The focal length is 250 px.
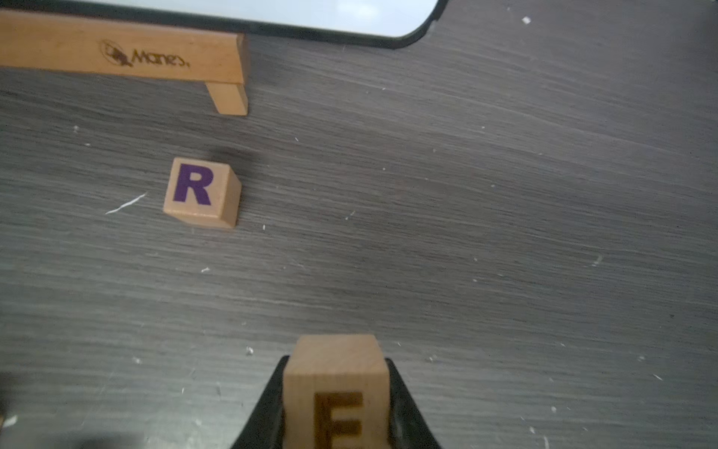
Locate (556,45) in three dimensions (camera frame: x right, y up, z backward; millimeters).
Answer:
(188, 153, -229)

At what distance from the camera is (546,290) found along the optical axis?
7.20 inches

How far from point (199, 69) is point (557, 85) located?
27.7 centimetres

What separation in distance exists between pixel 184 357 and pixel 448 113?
237 millimetres

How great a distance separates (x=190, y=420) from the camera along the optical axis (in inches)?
5.47

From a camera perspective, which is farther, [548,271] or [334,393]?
[548,271]

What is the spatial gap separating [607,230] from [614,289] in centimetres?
4.3

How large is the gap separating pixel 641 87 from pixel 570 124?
3.76 inches

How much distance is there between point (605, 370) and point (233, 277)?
263 millimetres

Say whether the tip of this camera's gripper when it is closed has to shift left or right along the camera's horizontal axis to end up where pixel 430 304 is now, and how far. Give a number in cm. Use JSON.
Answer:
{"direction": "right", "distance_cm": 5.3}

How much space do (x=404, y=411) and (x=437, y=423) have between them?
0.119 meters

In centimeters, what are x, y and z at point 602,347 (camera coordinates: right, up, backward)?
(18.2, -8.2, -18.1)

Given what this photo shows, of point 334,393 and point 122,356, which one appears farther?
point 122,356

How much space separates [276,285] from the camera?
0.157m

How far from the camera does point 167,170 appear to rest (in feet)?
0.527

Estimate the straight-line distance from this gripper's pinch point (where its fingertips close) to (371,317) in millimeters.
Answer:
68

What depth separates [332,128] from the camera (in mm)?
182

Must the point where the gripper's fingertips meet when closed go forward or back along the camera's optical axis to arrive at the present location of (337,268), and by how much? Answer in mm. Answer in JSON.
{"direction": "forward", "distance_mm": 69}

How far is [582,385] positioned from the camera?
0.174 meters

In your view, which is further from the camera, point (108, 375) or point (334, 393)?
point (108, 375)

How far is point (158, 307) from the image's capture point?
0.480 feet

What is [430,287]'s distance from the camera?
6.73 inches

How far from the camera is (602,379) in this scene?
17.6cm

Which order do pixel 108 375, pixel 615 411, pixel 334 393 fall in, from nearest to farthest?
pixel 334 393, pixel 108 375, pixel 615 411

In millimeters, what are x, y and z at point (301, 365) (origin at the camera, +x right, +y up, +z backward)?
(-15, -39, -75)

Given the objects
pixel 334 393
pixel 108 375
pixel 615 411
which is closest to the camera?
pixel 334 393

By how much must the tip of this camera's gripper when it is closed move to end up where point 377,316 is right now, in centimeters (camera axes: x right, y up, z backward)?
(1.6, -0.4, -6.7)
